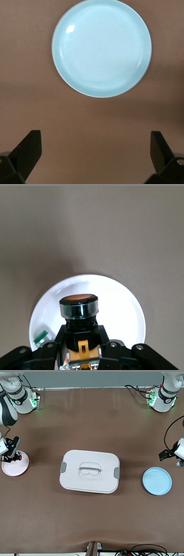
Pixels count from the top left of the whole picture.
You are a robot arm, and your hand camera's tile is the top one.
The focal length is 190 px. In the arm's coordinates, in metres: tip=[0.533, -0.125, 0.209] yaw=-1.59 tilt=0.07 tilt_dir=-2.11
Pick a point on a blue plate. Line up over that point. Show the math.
Blue plate: pixel (101, 48)
Spot straight below the gripper: (95, 89)
Error right in the image ≈ 0.013 m
Error up in the image ≈ 0.082 m
Image right, in the arm's axes = (cos(yaw), sin(yaw)) = (cos(-1.59), sin(-1.59)) = (-0.019, -1.000)
Image up, in the arm's axes = (-sin(yaw), cos(yaw)) = (1.000, -0.019)
Move = error right × image right + error up × image up = 0.013 × (-0.019, -1.000) + 0.082 × (1.000, -0.019) = (0.082, -0.015) m
Target = tip + move = (0.533, -0.125) + (0.082, -0.015) = (0.615, -0.140) m
Distance to move = √(0.082² + (-0.015)²) = 0.083 m
Lined up already (within 0.02 m)? 0.083 ≥ 0.02, so no
